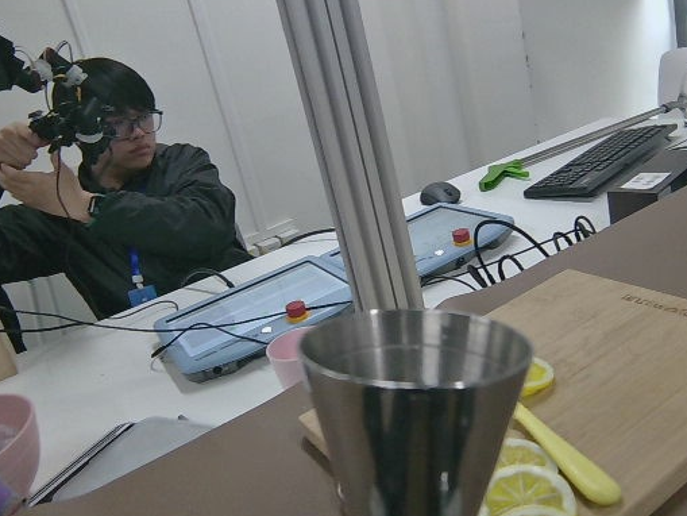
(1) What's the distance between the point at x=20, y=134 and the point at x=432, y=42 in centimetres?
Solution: 187.1 cm
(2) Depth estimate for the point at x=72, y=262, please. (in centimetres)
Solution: 138.1 cm
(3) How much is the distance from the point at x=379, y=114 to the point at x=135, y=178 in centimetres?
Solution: 99.2 cm
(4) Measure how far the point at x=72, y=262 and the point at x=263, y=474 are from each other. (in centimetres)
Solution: 105.2 cm
